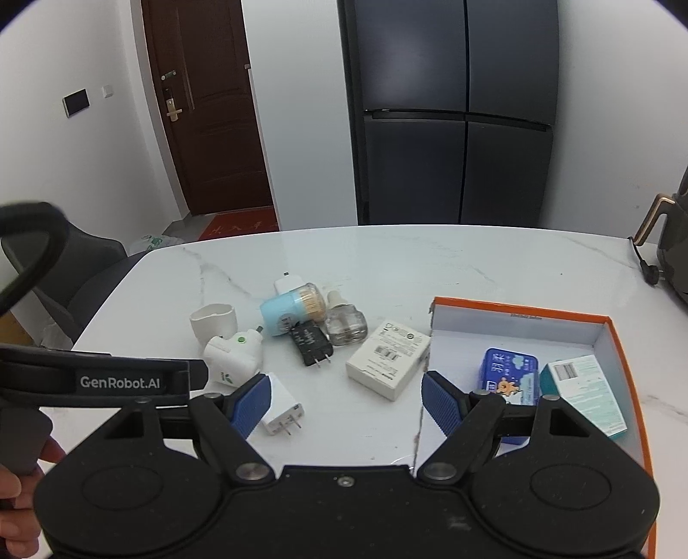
point column 575, row 222 distance from viewpoint: 104.3 cm.
point column 501, row 415 distance from viewpoint: 8.0 cm.
point column 544, row 457 distance from viewpoint: 5.4 cm.
point column 226, row 181 distance from viewpoint: 214.2 cm.
point column 202, row 277 distance from viewpoint: 49.5 cm.
point column 593, row 148 distance from viewpoint: 81.5 cm.
camera range to point column 348, row 139: 110.5 cm.
